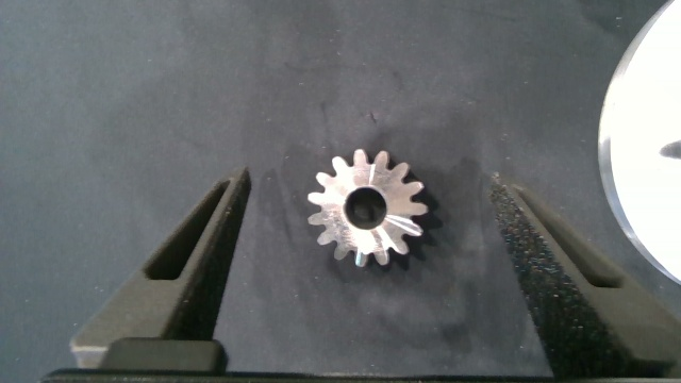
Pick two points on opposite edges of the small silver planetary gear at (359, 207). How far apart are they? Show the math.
Actual size ≈ 3.7 cm
Opposite edges: (321, 207), (427, 207)
Size in pixels = 427 - 321 = 106 px
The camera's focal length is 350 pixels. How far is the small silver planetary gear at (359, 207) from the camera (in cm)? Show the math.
Depth = focal length × actual size / size in pixels = 350 × 3.7 / 106 = 12.2 cm
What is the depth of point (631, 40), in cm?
13.0
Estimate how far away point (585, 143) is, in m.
0.135
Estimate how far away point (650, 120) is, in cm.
12.7
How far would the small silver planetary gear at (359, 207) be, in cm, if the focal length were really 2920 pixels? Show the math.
Depth = focal length × actual size / size in pixels = 2920 × 3.7 / 106 = 101.9 cm
